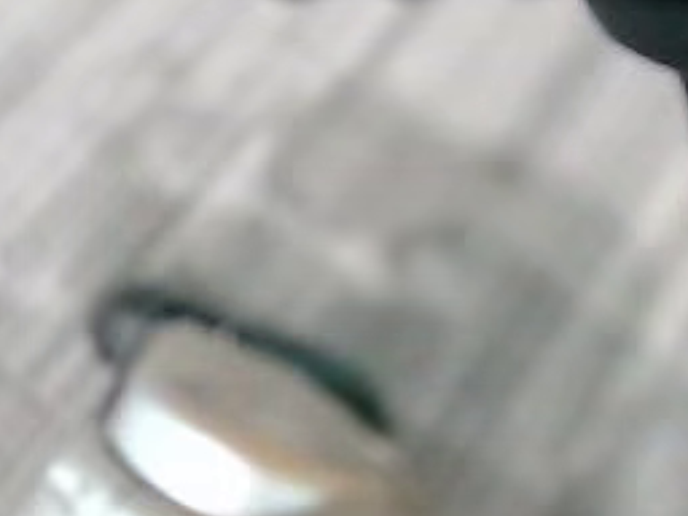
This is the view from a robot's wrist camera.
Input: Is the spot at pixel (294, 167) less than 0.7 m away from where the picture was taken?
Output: Yes
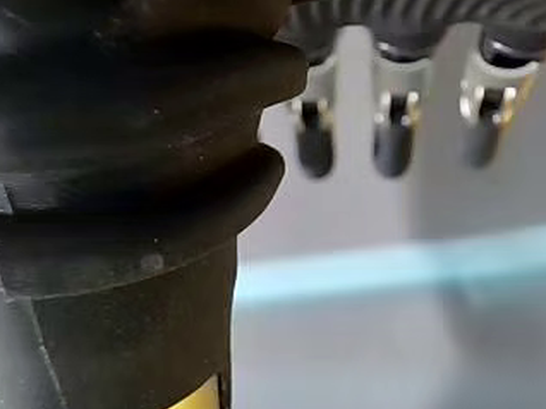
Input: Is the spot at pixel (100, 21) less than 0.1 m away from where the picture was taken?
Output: Yes
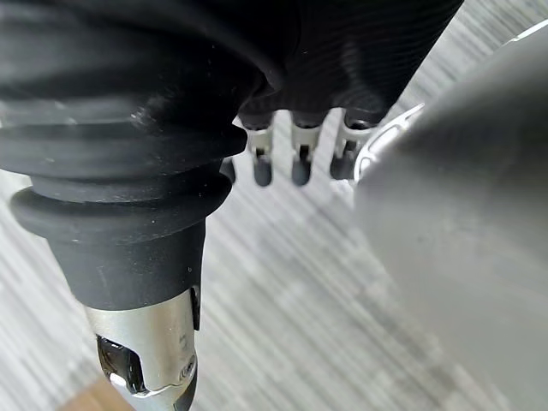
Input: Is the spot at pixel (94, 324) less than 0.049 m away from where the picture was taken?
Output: No
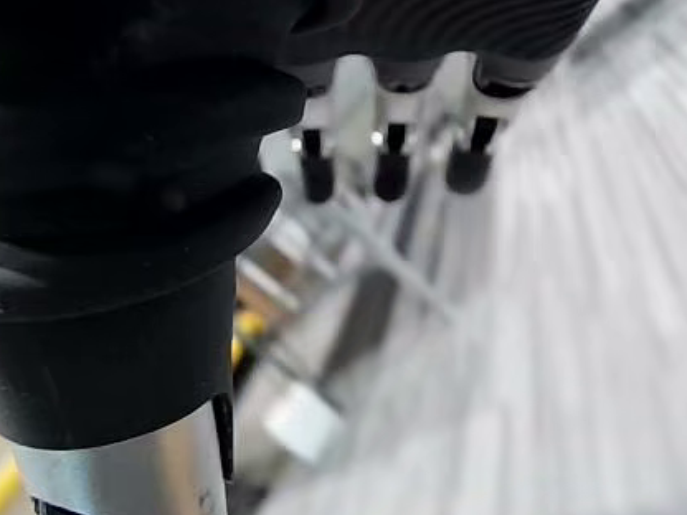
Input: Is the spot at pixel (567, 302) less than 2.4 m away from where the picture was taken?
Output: Yes
